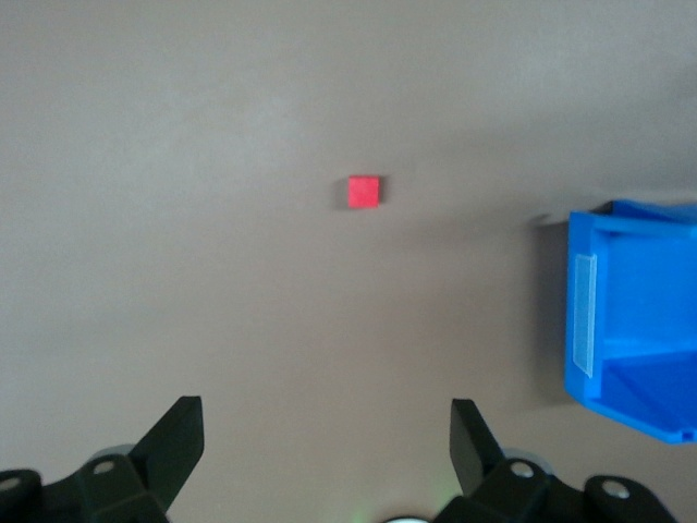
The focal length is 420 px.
To center the red cube at pixel (363,193) on the tool axis, the gripper moves 2.3 cm right and 11.8 cm up.
Only counting the approach direction, the red cube at pixel (363,193) is forward of the fingertip plane by 34.6 cm.
